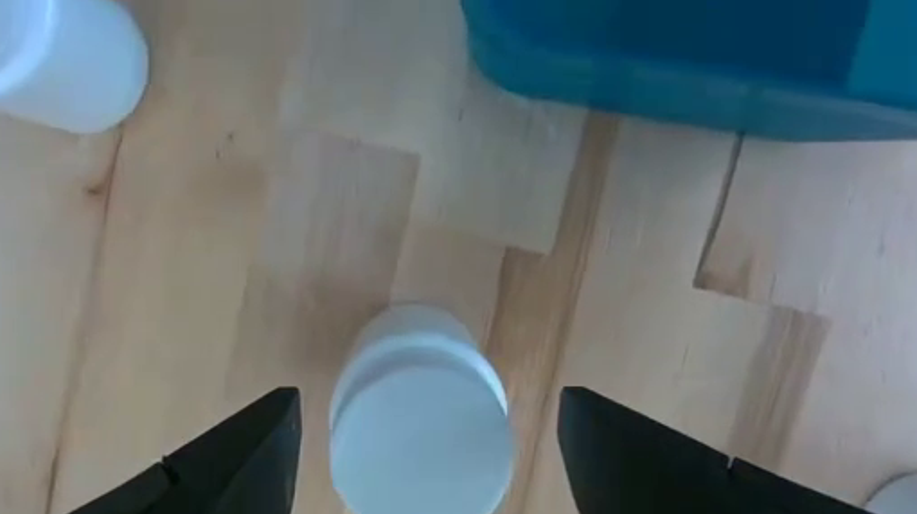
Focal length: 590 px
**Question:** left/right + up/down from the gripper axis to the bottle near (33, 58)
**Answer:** 3.3 in left; 2.5 in up

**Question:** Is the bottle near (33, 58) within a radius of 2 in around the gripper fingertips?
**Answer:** no

